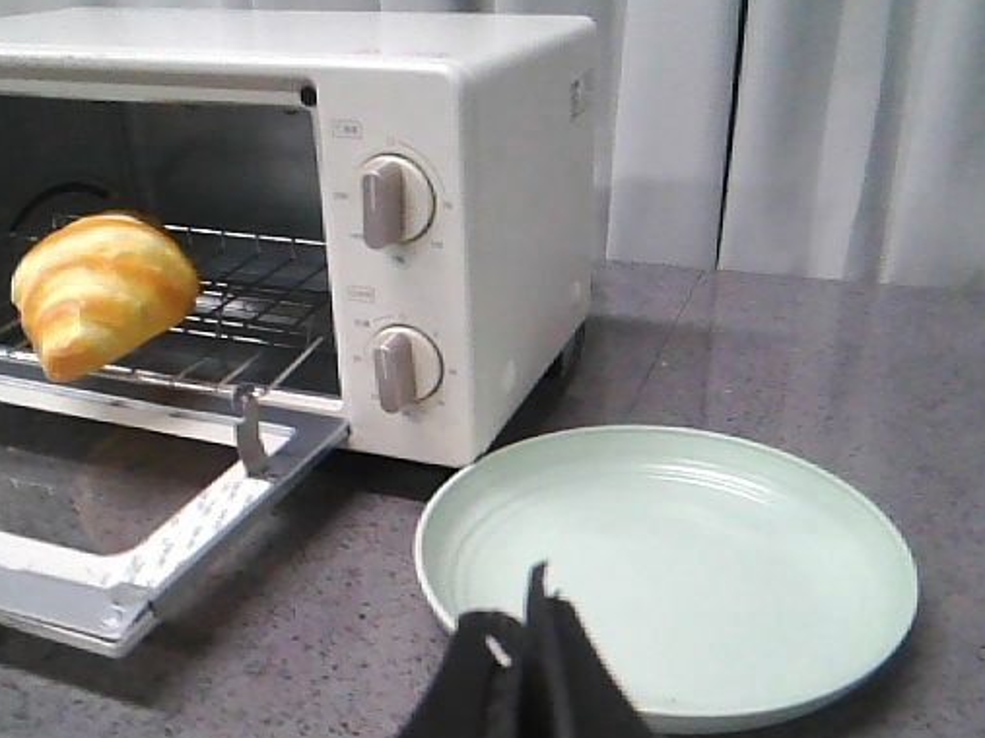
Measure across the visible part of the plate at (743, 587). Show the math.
Physical size ≈ 19.1 cm
Edges: (468, 468), (878, 666)
Size in the image = sqrt((878 - 468)^2 + (666 - 468)^2) = 455 px
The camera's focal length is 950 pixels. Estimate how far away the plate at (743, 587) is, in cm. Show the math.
Depth = focal length * physical size / size in the image = 950 * 19.1 / 455 = 39.9 cm
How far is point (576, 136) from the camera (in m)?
0.51
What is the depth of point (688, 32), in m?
0.70
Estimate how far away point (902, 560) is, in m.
0.38
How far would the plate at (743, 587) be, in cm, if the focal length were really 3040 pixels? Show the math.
Depth = focal length * physical size / size in the image = 3040 * 19.1 / 455 = 127.6 cm
